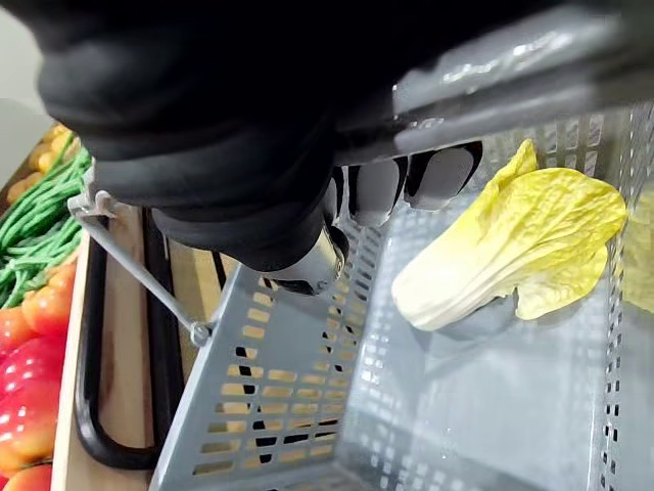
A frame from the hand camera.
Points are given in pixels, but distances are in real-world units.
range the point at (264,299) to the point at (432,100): 0.19 m
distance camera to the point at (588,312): 0.24 m
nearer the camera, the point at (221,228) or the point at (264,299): the point at (221,228)
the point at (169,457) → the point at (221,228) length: 0.19 m
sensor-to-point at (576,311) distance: 0.24 m
